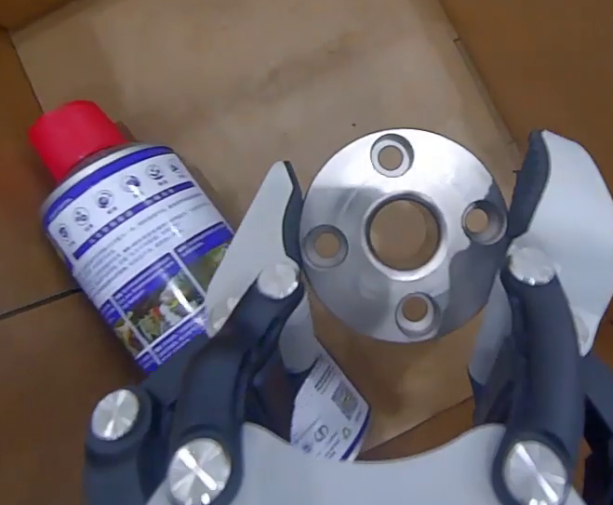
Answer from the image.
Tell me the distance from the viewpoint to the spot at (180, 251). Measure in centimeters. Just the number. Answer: 18.9
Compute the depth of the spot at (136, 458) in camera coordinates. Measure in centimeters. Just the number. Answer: 7.9
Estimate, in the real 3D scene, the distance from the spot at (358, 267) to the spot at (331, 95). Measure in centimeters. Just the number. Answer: 13.4
